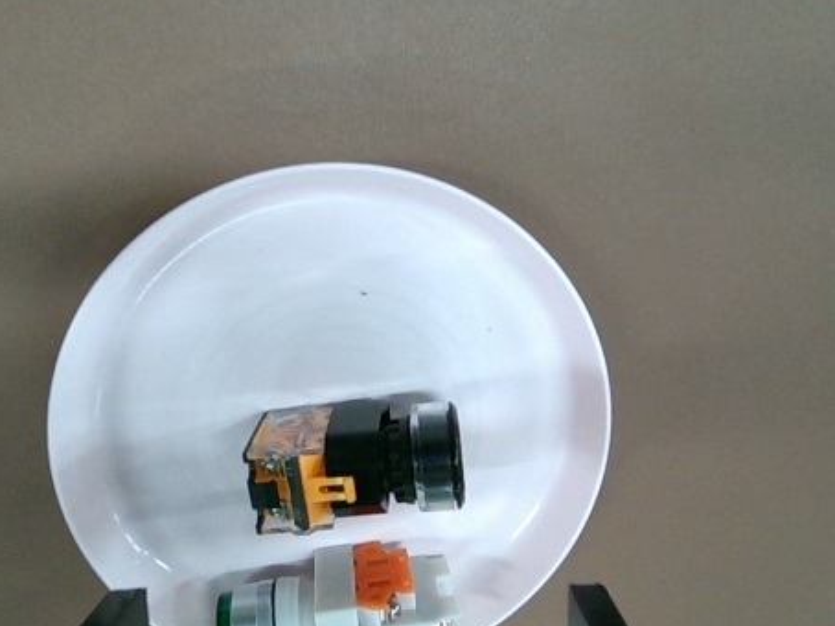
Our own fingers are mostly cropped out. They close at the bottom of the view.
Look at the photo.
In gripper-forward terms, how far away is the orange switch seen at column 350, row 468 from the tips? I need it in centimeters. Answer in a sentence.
The forward offset of the orange switch seen at column 350, row 468 from the gripper's fingertips along the approach axis is 5.5 cm.
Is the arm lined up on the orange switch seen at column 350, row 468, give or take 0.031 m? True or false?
True
